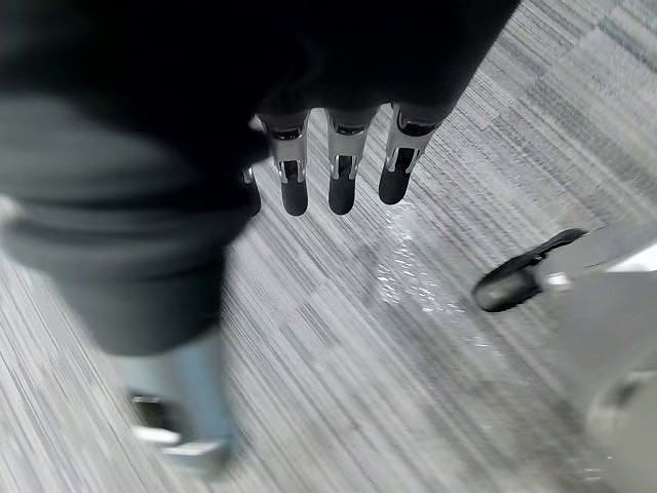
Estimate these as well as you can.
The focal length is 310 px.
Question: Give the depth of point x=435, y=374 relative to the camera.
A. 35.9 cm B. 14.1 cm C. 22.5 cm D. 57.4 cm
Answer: D

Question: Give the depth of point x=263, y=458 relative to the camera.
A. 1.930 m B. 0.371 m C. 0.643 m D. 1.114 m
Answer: C

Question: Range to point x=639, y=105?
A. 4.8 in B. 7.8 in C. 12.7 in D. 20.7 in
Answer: D

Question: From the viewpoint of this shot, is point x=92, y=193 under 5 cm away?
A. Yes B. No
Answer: B

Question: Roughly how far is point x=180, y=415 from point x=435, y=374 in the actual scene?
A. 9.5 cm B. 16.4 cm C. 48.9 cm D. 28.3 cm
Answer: C

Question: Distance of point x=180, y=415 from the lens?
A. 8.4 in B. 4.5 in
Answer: A

